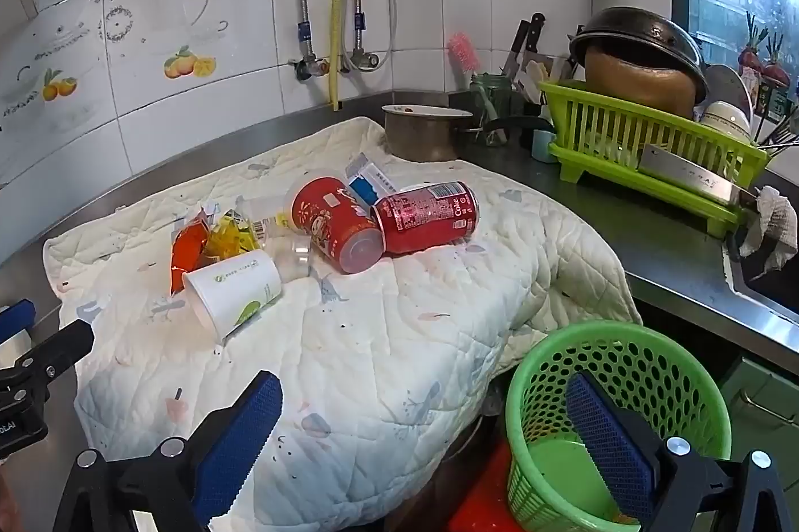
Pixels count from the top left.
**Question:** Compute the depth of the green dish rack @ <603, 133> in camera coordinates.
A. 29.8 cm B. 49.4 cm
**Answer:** B

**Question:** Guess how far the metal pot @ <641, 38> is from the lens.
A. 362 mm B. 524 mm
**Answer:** A

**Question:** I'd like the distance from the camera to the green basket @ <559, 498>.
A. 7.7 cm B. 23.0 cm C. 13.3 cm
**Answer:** B

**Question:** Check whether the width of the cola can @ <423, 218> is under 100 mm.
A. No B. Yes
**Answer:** B

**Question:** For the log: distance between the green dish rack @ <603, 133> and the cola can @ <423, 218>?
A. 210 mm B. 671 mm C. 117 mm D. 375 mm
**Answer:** D

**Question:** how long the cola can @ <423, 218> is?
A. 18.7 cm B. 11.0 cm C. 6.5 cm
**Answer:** B

